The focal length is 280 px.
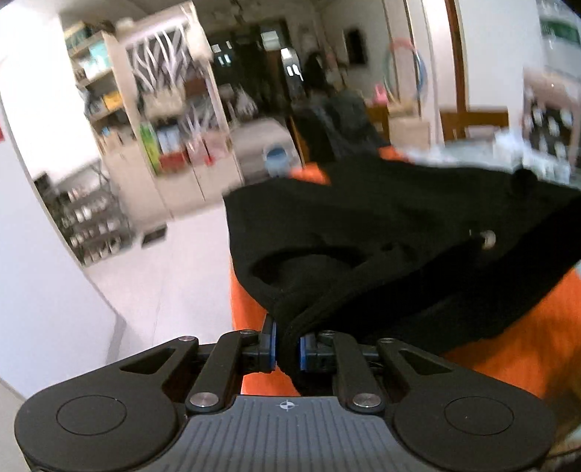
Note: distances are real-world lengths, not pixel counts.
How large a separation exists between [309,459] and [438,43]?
10.928 feet

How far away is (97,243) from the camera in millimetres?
2355

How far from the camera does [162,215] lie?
2.543 metres

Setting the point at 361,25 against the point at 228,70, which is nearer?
the point at 361,25

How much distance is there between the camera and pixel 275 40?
413.3cm

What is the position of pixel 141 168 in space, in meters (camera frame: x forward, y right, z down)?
(2.264, -1.384, -0.647)

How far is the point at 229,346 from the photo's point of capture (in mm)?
86

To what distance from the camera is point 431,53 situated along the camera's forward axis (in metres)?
2.180

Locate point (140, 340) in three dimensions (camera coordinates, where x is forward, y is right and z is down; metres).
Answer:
(1.392, -0.897, 0.611)

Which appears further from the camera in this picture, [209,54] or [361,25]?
[361,25]

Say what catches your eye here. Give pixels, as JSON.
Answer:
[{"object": "black garment", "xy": [402, 225]}, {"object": "orange cloth", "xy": [513, 347]}]

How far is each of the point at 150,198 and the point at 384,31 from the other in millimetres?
3500

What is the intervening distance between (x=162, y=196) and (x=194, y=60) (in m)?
1.357

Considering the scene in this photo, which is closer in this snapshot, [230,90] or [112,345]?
[112,345]

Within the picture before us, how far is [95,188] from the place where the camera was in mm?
2113

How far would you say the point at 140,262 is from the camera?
210.1cm

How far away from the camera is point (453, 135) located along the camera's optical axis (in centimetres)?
89.8

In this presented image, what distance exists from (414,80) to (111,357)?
3.871 meters
